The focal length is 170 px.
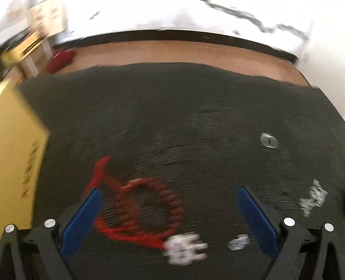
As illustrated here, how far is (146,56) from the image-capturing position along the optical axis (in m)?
1.07

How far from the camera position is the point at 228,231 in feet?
0.43

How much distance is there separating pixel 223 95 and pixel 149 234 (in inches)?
7.95

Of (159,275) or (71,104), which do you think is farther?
(71,104)

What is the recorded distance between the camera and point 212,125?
0.642 ft

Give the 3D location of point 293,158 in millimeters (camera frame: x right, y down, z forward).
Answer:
(163, 24, 177)

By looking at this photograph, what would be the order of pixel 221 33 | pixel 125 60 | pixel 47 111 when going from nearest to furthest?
pixel 47 111 → pixel 125 60 → pixel 221 33

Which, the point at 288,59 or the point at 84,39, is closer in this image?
the point at 84,39

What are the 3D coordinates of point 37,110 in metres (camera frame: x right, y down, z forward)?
(-0.222, -0.050, 0.200)

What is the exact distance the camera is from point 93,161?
6.39 inches

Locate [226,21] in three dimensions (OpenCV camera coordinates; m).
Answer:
(0.460, -0.984, 1.052)

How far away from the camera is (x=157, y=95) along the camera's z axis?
0.22 metres

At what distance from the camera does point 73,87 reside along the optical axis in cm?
22.7

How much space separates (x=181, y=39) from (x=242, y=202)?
1430 millimetres

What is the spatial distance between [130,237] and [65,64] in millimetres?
1386

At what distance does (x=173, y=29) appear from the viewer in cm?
113.6

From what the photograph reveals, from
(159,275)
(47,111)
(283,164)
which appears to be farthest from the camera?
(47,111)

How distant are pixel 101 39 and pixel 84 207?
1.51 meters

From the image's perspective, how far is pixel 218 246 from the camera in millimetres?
124

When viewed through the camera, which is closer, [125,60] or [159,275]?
[159,275]

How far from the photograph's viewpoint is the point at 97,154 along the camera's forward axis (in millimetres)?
167

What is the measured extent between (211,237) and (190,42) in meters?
1.43

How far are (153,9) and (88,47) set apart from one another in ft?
2.18
